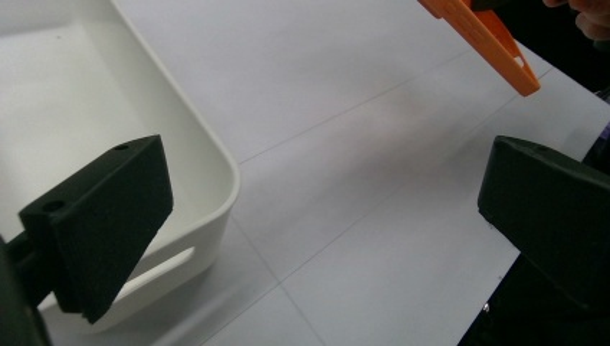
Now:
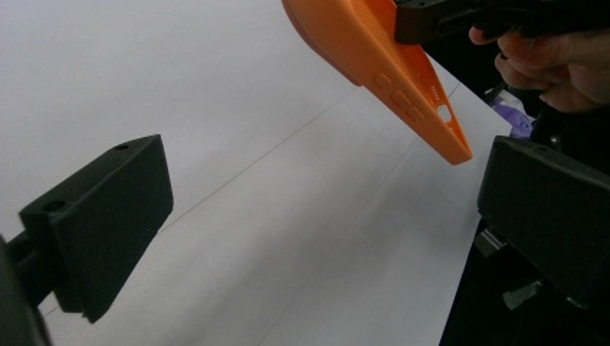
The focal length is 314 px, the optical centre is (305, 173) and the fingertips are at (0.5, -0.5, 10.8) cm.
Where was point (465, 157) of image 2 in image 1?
[533, 88]
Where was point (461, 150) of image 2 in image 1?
[529, 81]
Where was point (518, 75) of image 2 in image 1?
[598, 28]
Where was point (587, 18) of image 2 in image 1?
out of view
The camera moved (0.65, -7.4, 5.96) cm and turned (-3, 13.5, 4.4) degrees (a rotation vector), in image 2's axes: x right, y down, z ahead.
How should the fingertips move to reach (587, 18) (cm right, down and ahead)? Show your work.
In image 1: out of view, so can't triangulate
Depth by eye ≈ 15.6 cm
Right of the camera ≈ 14.2 cm
Down from the camera ≈ -7.8 cm
From the fingertips = (right, down, depth) - fingertips = (14.2, -7.8, 15.6) - (0.5, -0.5, 10.8) = (13.7, -7.3, 4.8) cm
Would the fingertips close on that exact spot? no
